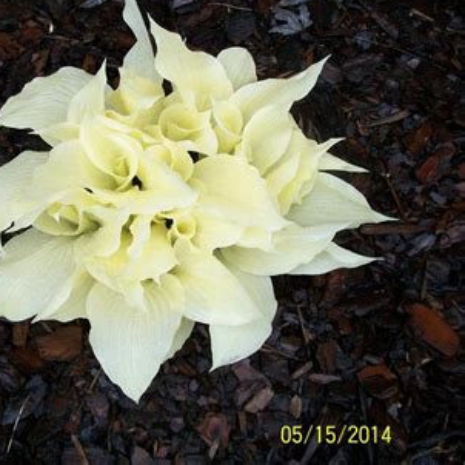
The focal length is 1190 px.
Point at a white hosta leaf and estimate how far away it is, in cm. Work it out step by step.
Pixel: (284, 250)
Opposite edges: (234, 265), (344, 228)
Apparent span = sqrt((344 - 234)^2 + (265 - 228)^2) = 116 px
Physical span: about 8.6 cm
Distance from the camera = focal length * physical span / apparent span = 1190 * 8.6 / 116 = 88.2 cm
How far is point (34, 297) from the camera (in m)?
0.904
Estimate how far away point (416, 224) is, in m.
1.099
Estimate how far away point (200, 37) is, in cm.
117.9
